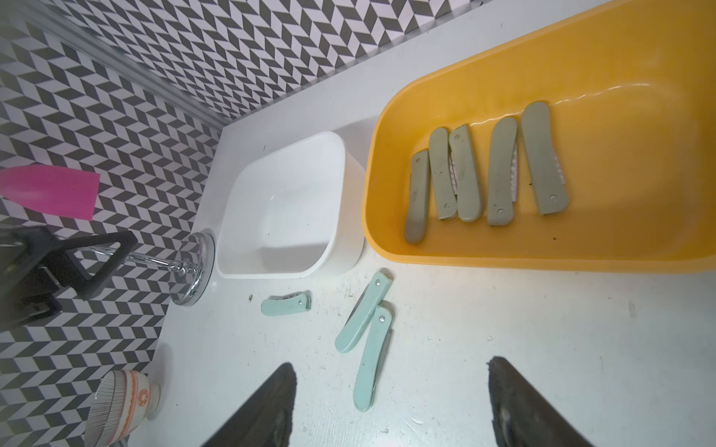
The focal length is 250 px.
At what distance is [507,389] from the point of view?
0.077 meters

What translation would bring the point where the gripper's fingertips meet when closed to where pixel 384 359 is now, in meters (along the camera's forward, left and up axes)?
(0.154, -0.015, -0.070)

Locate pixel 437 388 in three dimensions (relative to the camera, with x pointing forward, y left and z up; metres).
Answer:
(0.217, -0.063, -0.129)

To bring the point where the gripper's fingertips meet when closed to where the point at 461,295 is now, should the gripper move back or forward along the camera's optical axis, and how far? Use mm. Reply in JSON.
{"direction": "forward", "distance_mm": 130}

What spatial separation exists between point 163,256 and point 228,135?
0.328 m

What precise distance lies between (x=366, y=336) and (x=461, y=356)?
96mm

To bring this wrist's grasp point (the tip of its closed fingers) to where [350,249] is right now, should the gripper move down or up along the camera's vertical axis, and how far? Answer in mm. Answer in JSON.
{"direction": "up", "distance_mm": 29}

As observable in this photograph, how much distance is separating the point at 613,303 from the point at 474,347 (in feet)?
0.323

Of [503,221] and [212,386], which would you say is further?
[212,386]

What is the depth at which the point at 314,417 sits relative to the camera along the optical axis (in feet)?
0.897

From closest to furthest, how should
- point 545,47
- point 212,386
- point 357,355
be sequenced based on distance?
point 545,47, point 357,355, point 212,386

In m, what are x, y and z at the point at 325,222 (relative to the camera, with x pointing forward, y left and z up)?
(0.343, 0.053, 0.007)

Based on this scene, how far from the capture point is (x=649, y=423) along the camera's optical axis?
0.150 metres

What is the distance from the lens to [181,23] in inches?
17.97

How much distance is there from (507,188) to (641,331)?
0.407 ft

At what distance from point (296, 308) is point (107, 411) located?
0.500 m

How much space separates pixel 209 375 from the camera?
392mm

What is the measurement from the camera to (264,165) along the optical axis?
40.5cm

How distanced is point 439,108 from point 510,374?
0.775ft

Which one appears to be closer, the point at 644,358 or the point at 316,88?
the point at 644,358

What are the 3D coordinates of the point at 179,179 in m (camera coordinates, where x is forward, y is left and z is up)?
(0.654, 0.483, 0.119)

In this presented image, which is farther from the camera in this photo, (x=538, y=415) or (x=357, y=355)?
(x=357, y=355)

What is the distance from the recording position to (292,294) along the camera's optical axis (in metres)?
0.340

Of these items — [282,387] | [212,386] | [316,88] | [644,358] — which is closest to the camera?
[282,387]

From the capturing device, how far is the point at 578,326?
0.178 m

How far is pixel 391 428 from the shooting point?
22.8cm

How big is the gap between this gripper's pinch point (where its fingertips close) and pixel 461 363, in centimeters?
15.1
